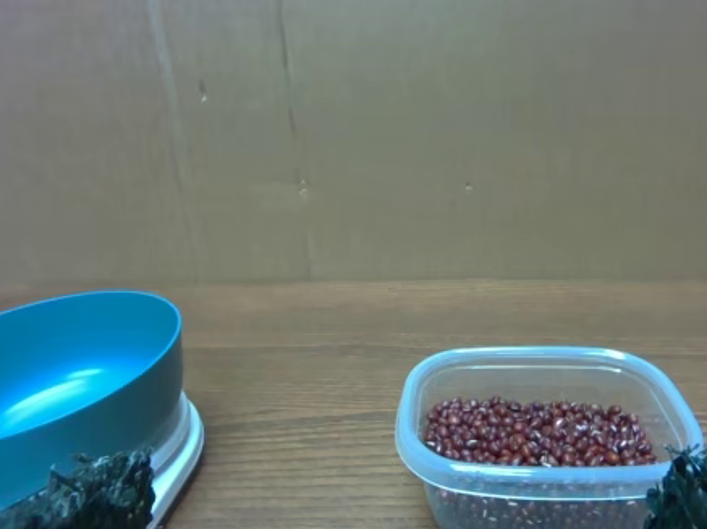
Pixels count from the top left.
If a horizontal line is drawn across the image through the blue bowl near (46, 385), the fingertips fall below it.
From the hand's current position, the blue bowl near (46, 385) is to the left.
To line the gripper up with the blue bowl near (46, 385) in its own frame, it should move 26.2 cm left and 14.7 cm down.
